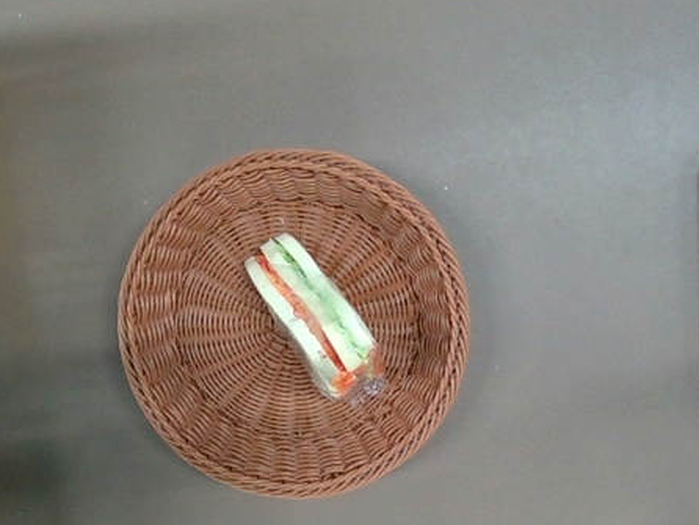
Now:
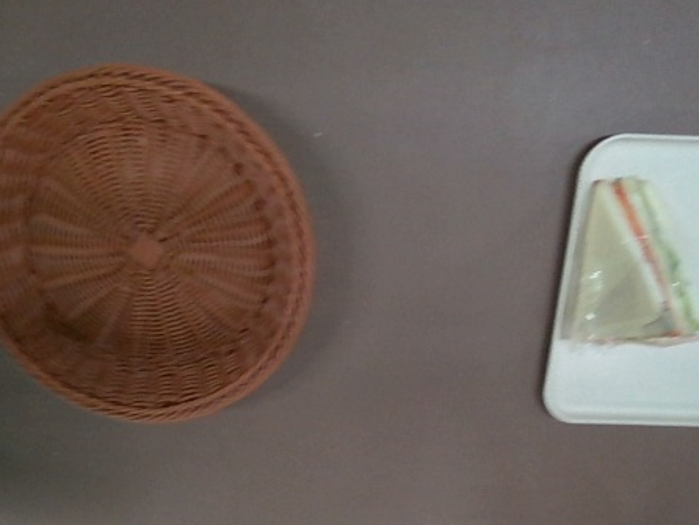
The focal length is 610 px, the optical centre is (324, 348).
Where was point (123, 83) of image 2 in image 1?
[266, 167]
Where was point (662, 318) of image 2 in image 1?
out of view
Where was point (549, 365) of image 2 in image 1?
out of view
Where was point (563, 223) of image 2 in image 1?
out of view
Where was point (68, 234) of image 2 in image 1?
[215, 321]
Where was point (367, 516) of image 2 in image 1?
out of view
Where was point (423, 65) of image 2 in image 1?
[538, 106]
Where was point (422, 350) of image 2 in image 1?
[579, 383]
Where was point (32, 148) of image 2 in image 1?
[180, 243]
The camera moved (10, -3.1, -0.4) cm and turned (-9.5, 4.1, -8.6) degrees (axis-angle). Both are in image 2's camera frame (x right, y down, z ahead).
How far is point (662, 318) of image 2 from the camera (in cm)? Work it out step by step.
Match in image 1: out of view, so can't triangulate
Depth ~ 54.6 cm
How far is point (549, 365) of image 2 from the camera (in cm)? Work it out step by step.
Match in image 1: out of view, so can't triangulate
Depth ~ 57.0 cm
